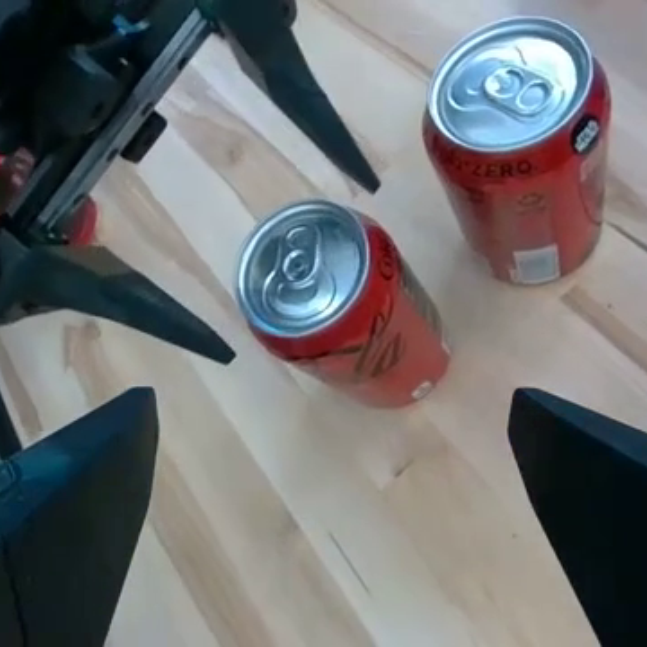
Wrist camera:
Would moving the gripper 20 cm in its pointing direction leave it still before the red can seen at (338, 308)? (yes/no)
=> No.
